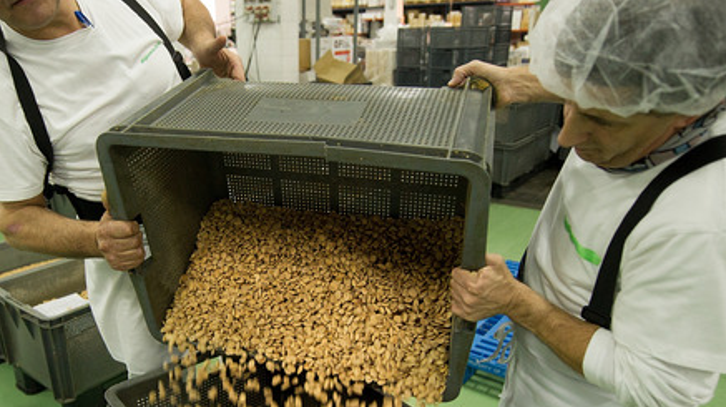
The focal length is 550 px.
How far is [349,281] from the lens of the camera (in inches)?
47.9

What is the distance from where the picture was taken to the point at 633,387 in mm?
978

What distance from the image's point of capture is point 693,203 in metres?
0.92

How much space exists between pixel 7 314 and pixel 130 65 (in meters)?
1.41

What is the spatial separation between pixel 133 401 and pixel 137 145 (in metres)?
0.60

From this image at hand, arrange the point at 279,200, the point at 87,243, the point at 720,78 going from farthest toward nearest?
1. the point at 279,200
2. the point at 87,243
3. the point at 720,78

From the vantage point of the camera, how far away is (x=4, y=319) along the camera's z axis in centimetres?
210

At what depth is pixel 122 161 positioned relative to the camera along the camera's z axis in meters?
1.04

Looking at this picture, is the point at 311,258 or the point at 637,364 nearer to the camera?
the point at 637,364

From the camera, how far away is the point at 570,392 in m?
1.17

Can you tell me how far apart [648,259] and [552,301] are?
271 mm

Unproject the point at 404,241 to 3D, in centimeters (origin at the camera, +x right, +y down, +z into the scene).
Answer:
(9, 9, 129)

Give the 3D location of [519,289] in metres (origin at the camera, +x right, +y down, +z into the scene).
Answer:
(0.27, 0.16, 1.03)

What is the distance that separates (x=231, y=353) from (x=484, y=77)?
0.86 m

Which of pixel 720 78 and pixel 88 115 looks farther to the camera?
pixel 88 115

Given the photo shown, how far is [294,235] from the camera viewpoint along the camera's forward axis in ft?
4.31

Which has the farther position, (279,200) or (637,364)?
(279,200)

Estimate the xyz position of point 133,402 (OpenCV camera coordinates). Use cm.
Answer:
(-53, 46, 118)

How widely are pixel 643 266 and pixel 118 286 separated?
46.0 inches

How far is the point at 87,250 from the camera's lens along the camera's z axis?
1.16 m

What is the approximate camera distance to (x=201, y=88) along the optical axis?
124cm

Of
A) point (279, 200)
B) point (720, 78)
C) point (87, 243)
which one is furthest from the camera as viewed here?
point (279, 200)

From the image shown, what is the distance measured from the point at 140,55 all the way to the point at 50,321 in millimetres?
1125
